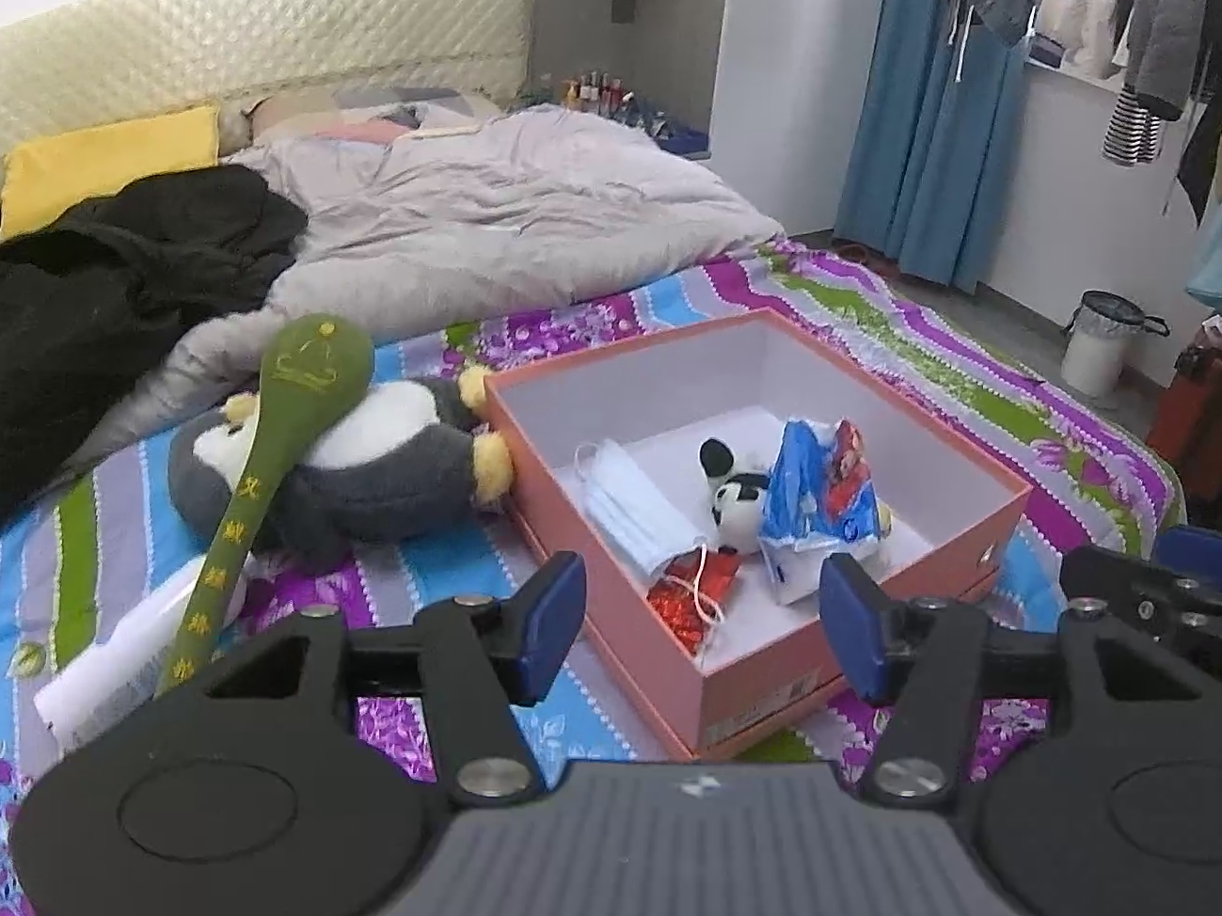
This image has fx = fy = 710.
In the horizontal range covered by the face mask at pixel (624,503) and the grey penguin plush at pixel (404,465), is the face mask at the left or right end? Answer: right
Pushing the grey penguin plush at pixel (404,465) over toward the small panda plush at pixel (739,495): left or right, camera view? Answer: right
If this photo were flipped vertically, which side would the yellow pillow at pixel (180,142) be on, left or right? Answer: left
